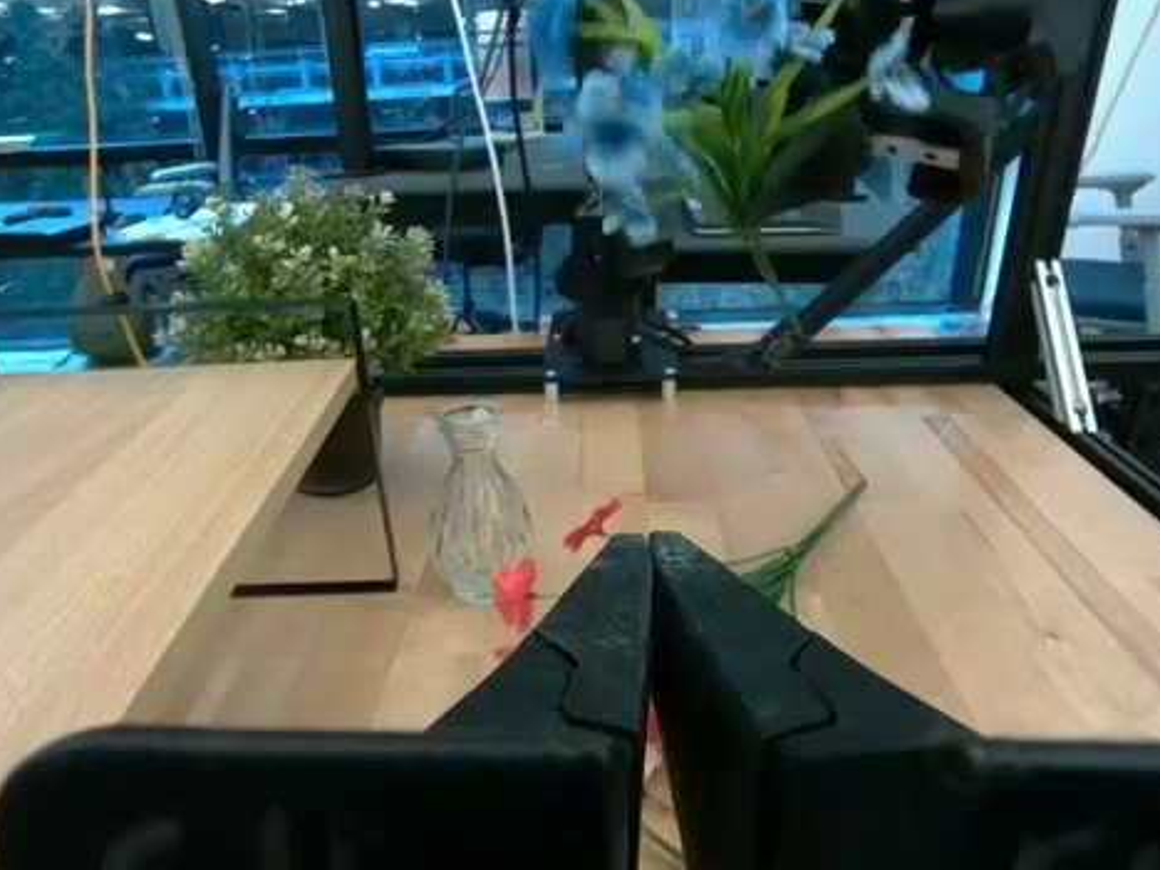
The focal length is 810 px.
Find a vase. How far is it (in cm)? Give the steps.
Pixel: (479, 519)
Opposite edges: (482, 405), (482, 603)
Span in pixels = 603 − 405 = 198 px
Real span ≈ 11.8 cm
Depth = focal length × real span / span in pixels = 810 × 11.8 / 198 = 48.3 cm
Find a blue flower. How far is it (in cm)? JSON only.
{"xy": [898, 87], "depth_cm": 40.9}
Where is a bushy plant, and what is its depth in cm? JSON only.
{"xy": [303, 246], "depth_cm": 49.7}
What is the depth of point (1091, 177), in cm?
208.7
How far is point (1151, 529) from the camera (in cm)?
50.8
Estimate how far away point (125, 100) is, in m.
2.798
